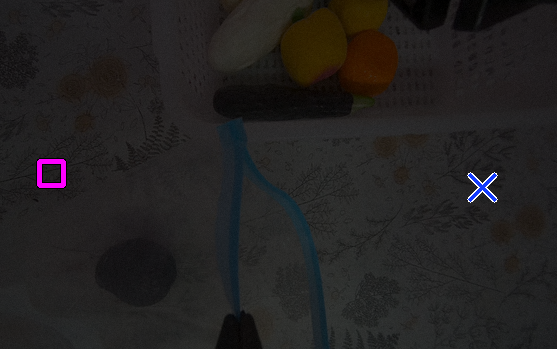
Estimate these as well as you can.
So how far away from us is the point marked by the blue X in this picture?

about 35.3 cm

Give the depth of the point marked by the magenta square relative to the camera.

about 24.0 cm

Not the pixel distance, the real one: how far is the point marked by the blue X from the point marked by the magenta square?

about 51.3 cm

